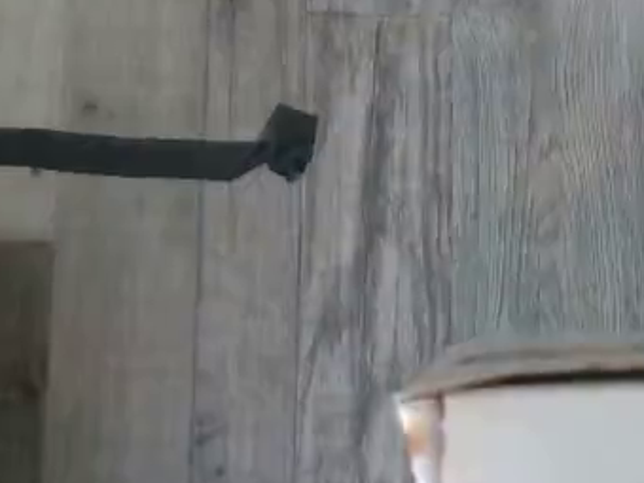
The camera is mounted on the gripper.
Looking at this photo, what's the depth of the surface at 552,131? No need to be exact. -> 21 in
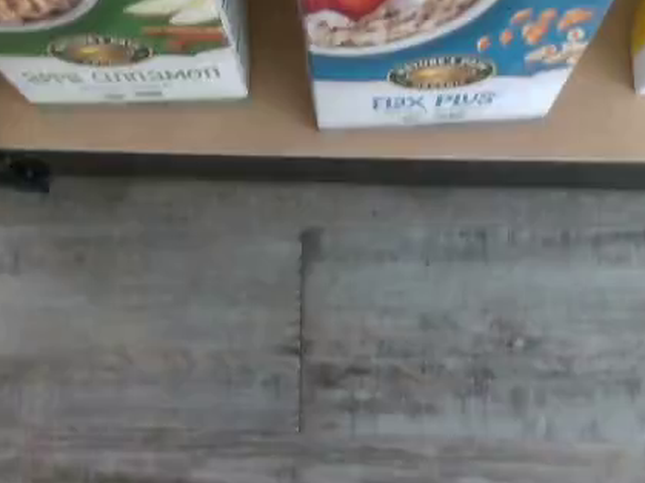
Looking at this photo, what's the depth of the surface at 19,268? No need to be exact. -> 24 in
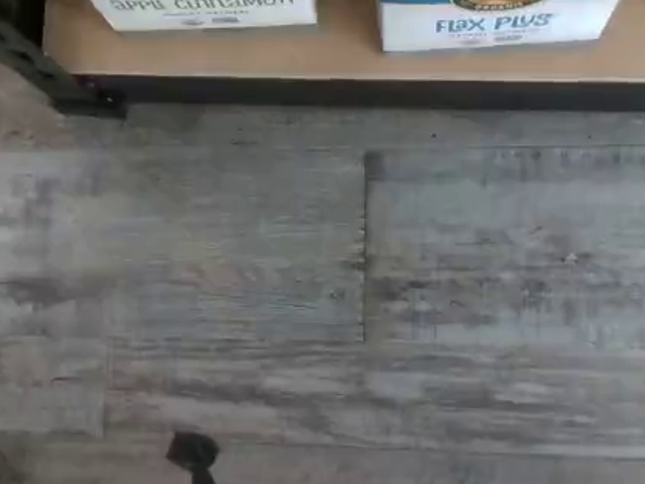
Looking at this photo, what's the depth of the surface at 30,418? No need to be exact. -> 26 in
